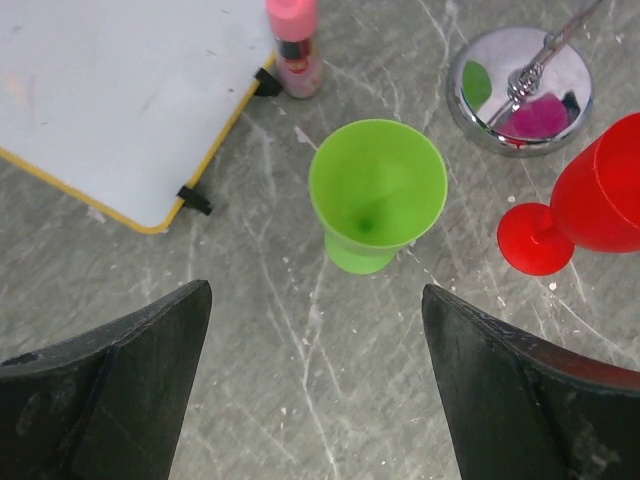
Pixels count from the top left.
How far is the white board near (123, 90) from the end of the gripper fingers (centimeters)? Answer: about 31.8 cm
Hey, is the hand aimed at the small pink bottle to within about 4 cm? Answer: yes
How far ahead, along the approach direction, is the small pink bottle from the gripper fingers (centimeters)? Answer: about 26.1 cm
